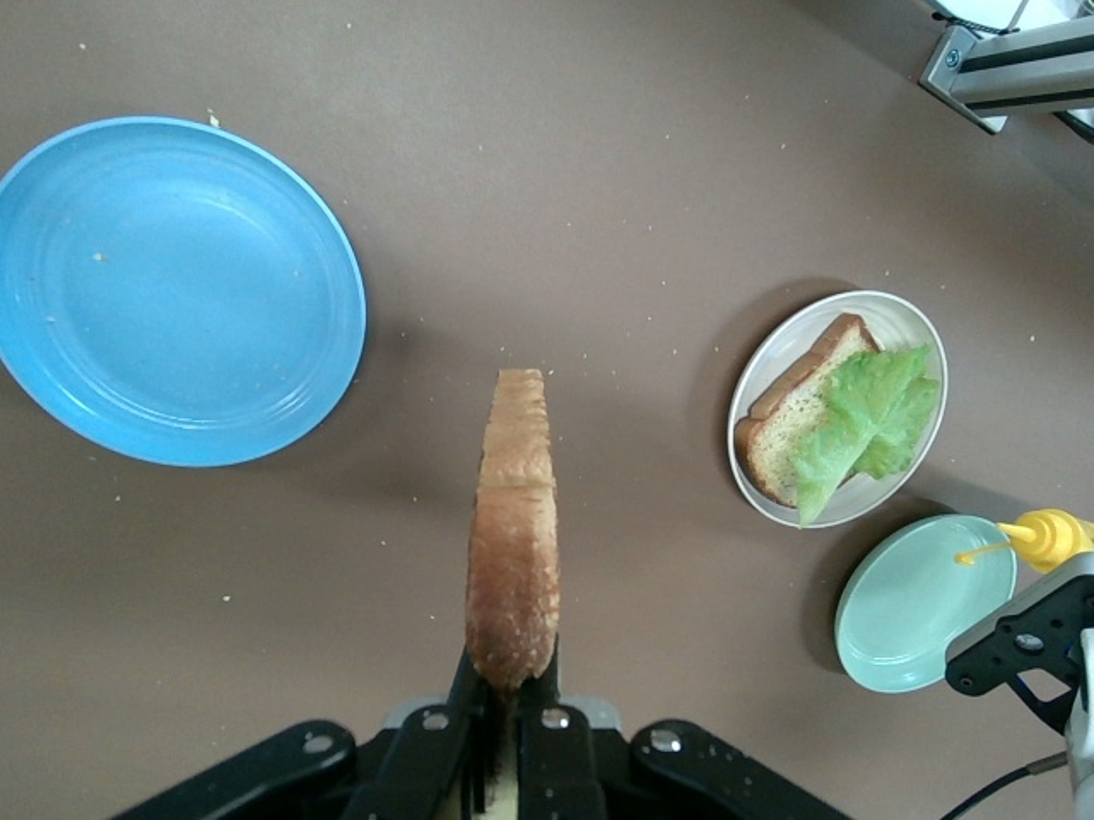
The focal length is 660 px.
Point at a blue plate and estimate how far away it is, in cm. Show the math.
Pixel: (183, 291)
Endpoints: (182, 122), (182, 465)
Size in the image = 465 - 122 = 343 px
True size ≈ 19.5 cm
Distance from the camera = focal length × true size / size in the image = 660 × 19.5 / 343 = 37.5 cm
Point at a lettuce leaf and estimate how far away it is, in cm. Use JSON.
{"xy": [879, 397], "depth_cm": 49.4}
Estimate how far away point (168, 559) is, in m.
0.443
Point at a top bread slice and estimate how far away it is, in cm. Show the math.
Pixel: (788, 410)
Endpoints: (755, 486), (846, 315)
Size in the image = √((846 - 755)² + (486 - 315)²) = 194 px
True size ≈ 14.6 cm
Distance from the camera = focal length × true size / size in the image = 660 × 14.6 / 194 = 49.7 cm
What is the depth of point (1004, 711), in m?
0.754
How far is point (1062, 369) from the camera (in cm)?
59.3
